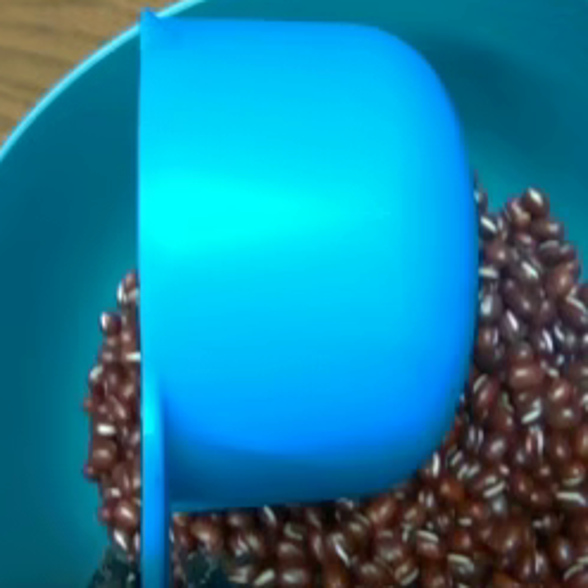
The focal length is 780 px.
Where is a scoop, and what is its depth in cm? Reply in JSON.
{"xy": [308, 246], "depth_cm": 9.9}
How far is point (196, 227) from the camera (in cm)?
9.8
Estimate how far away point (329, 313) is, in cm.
10.0
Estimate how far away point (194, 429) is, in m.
0.104
